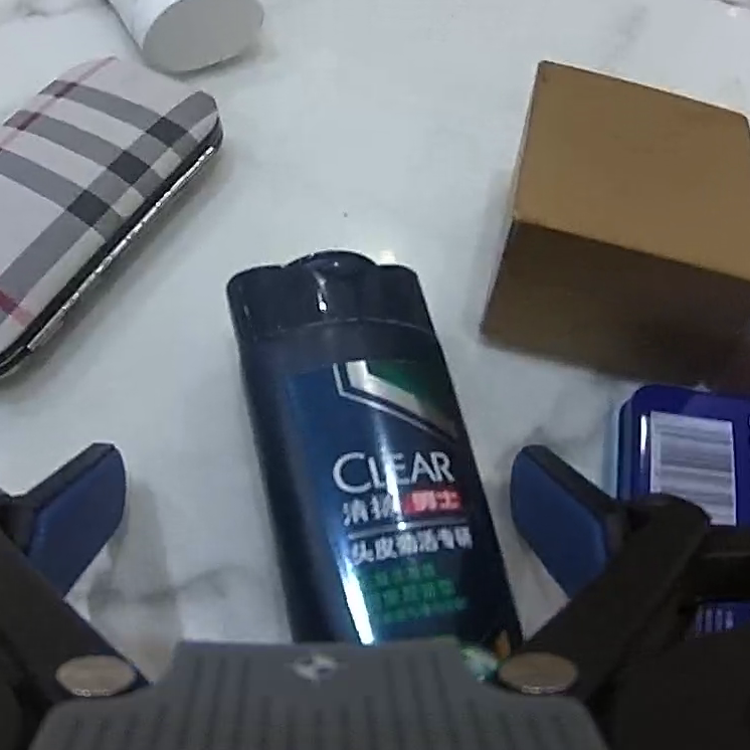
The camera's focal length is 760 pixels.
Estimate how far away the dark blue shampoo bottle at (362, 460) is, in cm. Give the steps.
Physical size ≈ 3.9 cm
Edge pixels: (263, 480), (470, 440)
Size in pixels = √((470 - 263)² + (480 - 440)²) = 211 px
Distance = focal length × physical size / size in pixels = 760 × 3.9 / 211 = 14.0 cm
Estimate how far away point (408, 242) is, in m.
0.201
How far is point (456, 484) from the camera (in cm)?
12.8
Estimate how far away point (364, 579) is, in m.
0.115
